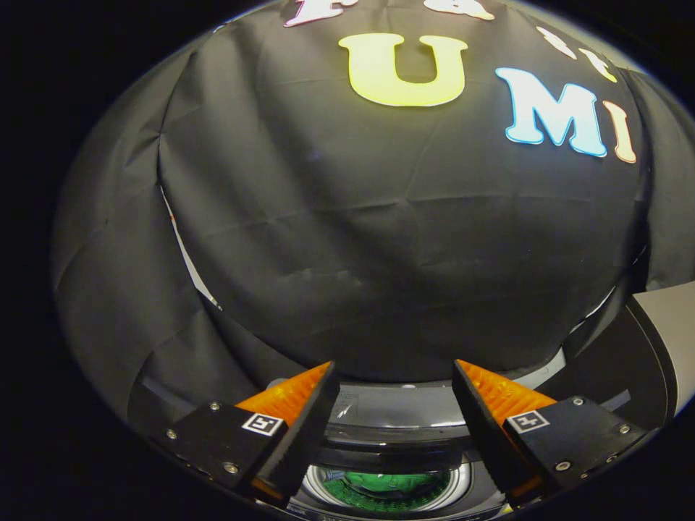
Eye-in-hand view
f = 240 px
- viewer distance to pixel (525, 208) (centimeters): 49.9
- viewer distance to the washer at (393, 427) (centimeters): 24.2
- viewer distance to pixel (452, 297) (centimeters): 63.5
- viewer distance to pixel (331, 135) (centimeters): 46.8
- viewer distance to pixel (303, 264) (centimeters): 59.8
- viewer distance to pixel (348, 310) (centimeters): 66.2
